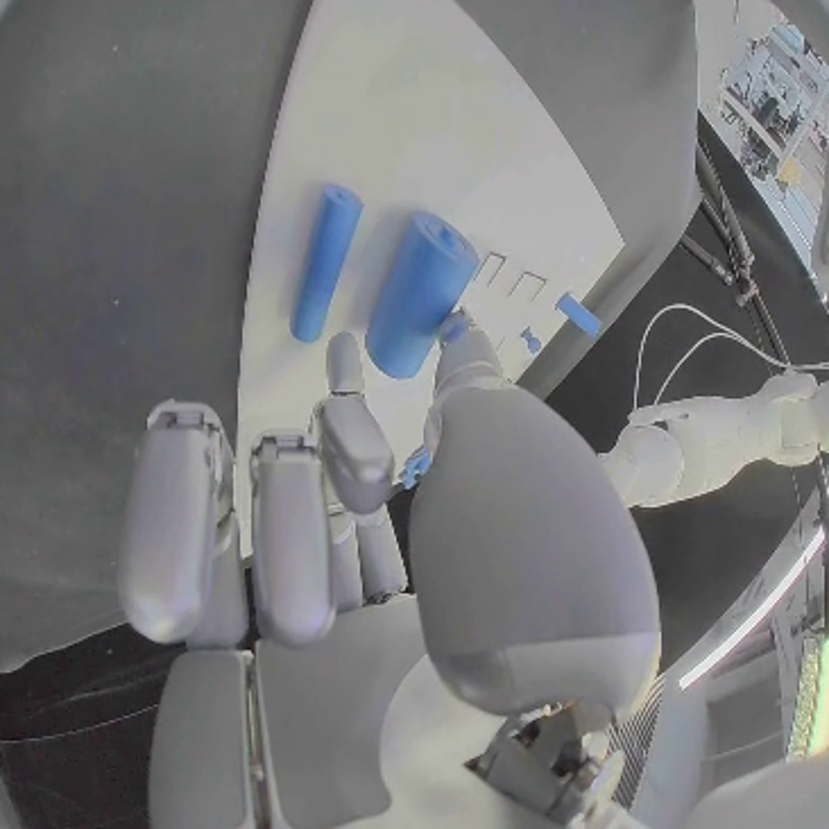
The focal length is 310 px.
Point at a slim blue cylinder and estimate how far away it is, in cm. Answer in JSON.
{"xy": [338, 216], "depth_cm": 8.6}
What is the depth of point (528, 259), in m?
0.199
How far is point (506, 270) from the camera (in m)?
0.170
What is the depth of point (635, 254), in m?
0.359
